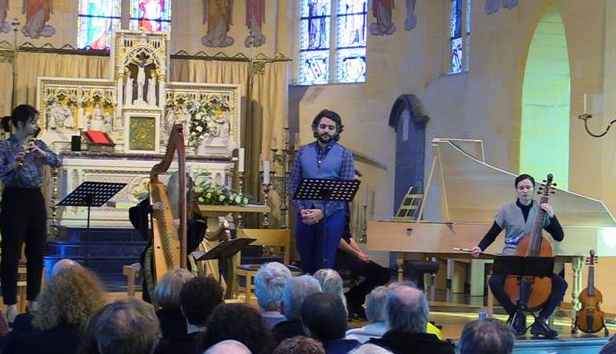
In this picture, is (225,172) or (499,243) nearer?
(499,243)

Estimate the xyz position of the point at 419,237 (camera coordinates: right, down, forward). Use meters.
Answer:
(0.96, 0.52, 9.36)

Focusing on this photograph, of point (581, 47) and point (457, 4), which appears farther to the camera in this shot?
point (457, 4)

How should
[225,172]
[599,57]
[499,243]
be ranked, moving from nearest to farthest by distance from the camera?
[499,243] → [599,57] → [225,172]

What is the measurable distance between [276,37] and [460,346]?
49.0ft

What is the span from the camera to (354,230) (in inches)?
688

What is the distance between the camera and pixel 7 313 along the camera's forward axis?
729 centimetres

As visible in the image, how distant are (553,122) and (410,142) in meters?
3.10

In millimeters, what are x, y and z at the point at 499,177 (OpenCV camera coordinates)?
(1707, 0, 9640)

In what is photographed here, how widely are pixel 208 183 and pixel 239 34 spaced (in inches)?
233

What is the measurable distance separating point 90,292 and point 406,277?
26.6ft

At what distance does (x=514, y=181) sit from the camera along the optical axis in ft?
31.1

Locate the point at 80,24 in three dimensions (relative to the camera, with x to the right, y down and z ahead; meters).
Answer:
(-3.92, -2.63, 18.50)

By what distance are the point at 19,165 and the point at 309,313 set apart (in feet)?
11.1

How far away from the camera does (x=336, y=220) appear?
7763mm

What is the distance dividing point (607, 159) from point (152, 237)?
19.3 ft

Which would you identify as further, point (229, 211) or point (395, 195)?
point (395, 195)

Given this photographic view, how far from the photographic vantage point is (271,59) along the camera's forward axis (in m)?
17.0

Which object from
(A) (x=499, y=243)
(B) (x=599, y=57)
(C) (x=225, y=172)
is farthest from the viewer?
(C) (x=225, y=172)

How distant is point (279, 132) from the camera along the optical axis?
1685 centimetres

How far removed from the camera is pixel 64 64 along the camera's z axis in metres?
16.6

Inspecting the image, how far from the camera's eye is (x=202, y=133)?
15665 mm

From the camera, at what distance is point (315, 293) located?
4.40 m
